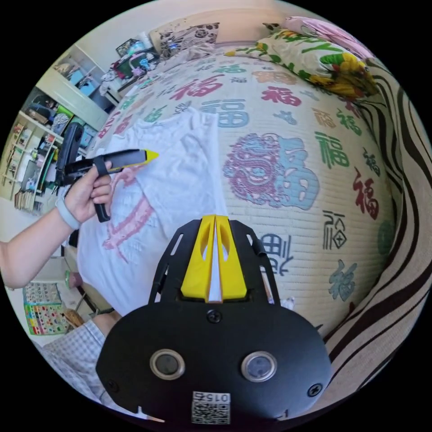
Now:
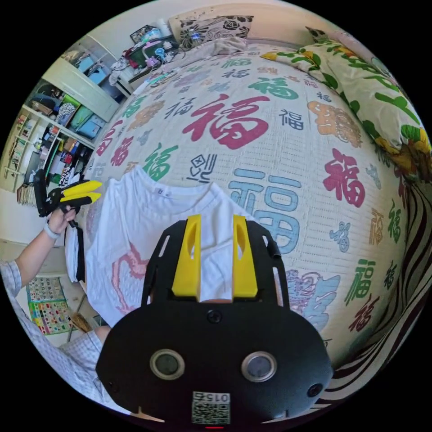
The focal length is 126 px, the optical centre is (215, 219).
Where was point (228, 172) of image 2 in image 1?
[200, 105]
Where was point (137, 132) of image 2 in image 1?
[136, 111]
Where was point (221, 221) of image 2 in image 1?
[196, 123]
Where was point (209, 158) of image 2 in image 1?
[188, 103]
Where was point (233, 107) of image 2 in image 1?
[203, 83]
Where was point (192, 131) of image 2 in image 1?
[177, 97]
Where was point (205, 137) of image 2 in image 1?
[185, 97]
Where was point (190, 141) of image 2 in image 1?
[176, 101]
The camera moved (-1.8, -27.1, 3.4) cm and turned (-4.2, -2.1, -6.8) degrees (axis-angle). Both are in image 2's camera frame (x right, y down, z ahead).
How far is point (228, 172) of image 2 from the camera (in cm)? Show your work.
Same point in image 1: (200, 105)
Lens distortion: too large to triangulate
Estimated depth ~ 22.4 cm
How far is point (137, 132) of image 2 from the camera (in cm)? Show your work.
Same point in image 1: (136, 111)
Lens distortion: too large to triangulate
Estimated depth ~ 34.0 cm
